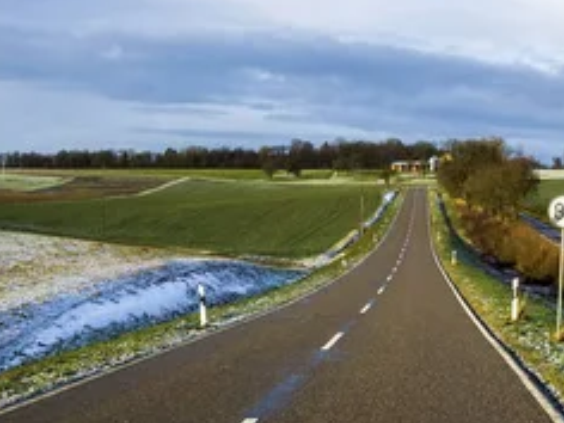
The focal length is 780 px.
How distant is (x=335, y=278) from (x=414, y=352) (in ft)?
69.5

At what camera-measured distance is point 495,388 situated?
993cm

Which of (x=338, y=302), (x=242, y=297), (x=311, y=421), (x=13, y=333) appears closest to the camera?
(x=311, y=421)

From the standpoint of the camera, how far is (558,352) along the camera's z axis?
42.4ft

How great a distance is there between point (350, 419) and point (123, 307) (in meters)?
16.6

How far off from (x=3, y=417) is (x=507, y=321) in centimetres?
1134

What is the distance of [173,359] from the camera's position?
13235 mm

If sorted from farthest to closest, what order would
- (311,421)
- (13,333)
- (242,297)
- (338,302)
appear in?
(242,297) → (338,302) → (13,333) → (311,421)

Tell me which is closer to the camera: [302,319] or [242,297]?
[302,319]

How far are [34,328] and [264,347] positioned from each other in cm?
754

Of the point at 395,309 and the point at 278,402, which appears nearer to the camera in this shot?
the point at 278,402

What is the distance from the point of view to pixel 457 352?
13089mm

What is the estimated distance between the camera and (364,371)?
1132 centimetres

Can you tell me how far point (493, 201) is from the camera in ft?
222

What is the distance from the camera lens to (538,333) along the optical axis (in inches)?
603

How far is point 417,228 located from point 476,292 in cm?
4905

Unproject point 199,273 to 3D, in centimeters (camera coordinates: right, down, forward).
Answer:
(-312, 245, 3230)

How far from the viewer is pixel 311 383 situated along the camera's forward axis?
10.5m

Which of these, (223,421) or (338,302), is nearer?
(223,421)

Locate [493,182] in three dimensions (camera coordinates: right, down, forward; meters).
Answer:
(18.61, -2.43, 66.27)

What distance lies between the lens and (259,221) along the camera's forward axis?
80.5 meters

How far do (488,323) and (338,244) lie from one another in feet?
151

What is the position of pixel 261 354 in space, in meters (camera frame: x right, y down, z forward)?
(-0.27, 2.37, 13.31)
